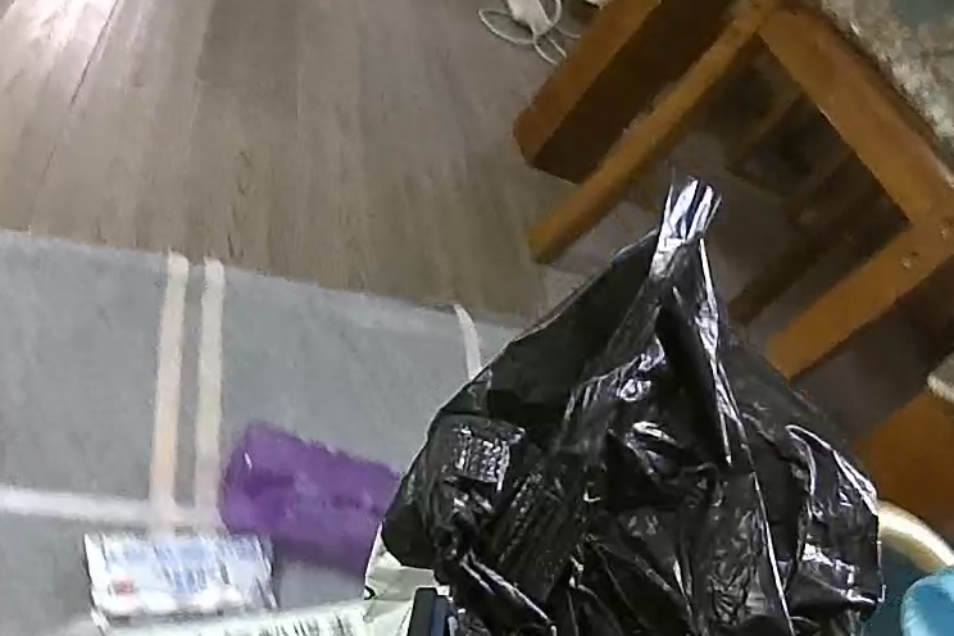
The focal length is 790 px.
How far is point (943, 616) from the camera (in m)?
0.214
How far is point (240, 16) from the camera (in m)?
0.866
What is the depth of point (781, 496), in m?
0.146
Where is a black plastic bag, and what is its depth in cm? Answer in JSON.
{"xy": [698, 553], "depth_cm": 13.3}
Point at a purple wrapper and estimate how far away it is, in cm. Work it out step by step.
Position in the image: (313, 500)
Edge pixels: (283, 558), (322, 447)
Span in pixels = sqrt((322 - 283)^2 + (558 - 447)^2) = 118 px
Actual span ≈ 3.7 cm
Distance = focal length * actual span / span in pixels = 790 * 3.7 / 118 = 24.8 cm
